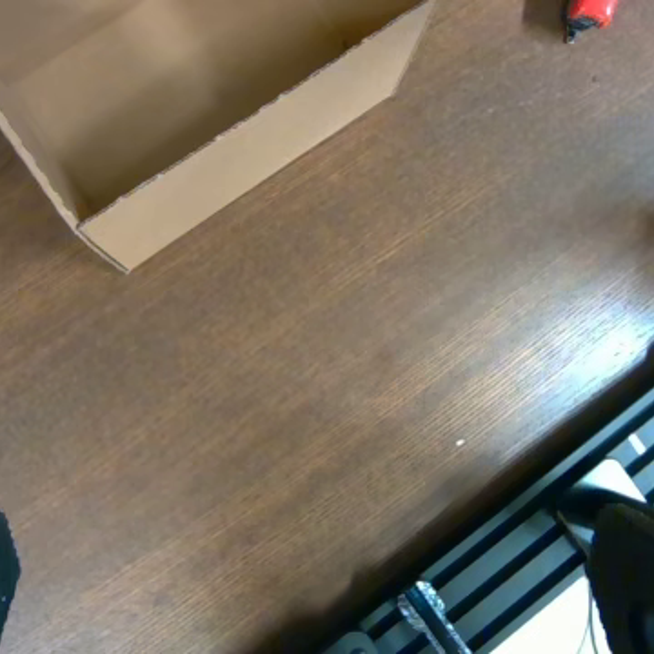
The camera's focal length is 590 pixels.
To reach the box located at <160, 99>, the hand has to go left.
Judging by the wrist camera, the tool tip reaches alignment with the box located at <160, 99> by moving up.
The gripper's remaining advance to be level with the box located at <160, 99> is 299 mm.
